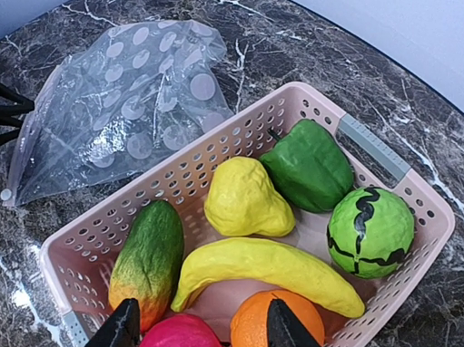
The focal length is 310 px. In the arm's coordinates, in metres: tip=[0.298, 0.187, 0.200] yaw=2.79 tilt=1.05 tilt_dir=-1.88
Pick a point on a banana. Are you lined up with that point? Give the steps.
Banana: pixel (271, 262)
Going straight down, the gripper lands at: (222, 333)
Gap right in the picture ≈ 0.039 m
Gap up in the picture ≈ 0.047 m
Picture right, in the arm's axes = (cos(yaw), sin(yaw)) = (cos(2.79), sin(2.79)) = (-0.939, 0.344)
Picture up, in the arm's axes = (-sin(yaw), cos(yaw)) = (-0.344, -0.939)
Move = gap right × picture right + gap up × picture up = 0.039 × (-0.939, 0.344) + 0.047 × (-0.344, -0.939) = (-0.053, -0.031) m
Goal = tip + move = (0.298, 0.187) + (-0.053, -0.031) = (0.245, 0.156) m
Length of the move = √((-0.053)² + (-0.031)²) = 0.061 m
Lined up (within 0.02 m)? 0.061 ≥ 0.02, so no
